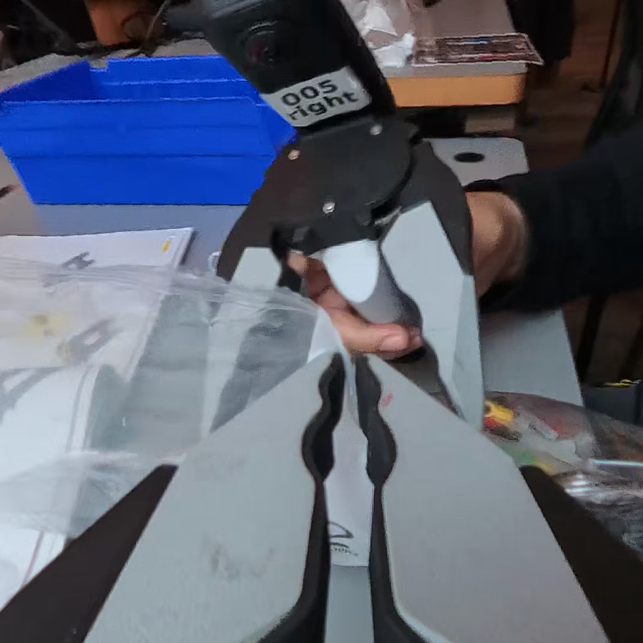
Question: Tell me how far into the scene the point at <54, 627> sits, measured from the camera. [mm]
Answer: 67

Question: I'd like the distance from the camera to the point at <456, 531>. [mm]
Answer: 78

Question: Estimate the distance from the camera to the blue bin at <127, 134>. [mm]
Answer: 596

